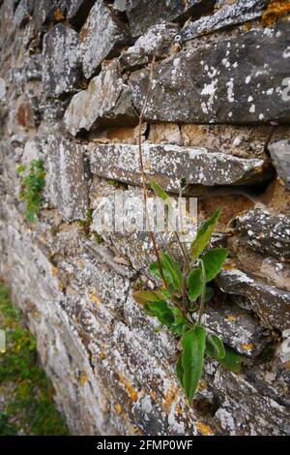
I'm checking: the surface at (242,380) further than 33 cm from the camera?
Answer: Yes
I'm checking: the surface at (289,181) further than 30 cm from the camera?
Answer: Yes
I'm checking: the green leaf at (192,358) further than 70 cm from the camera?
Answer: No
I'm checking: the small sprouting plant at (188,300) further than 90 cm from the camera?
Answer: No
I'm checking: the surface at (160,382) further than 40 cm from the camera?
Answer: Yes
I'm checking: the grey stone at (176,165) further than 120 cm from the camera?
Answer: No
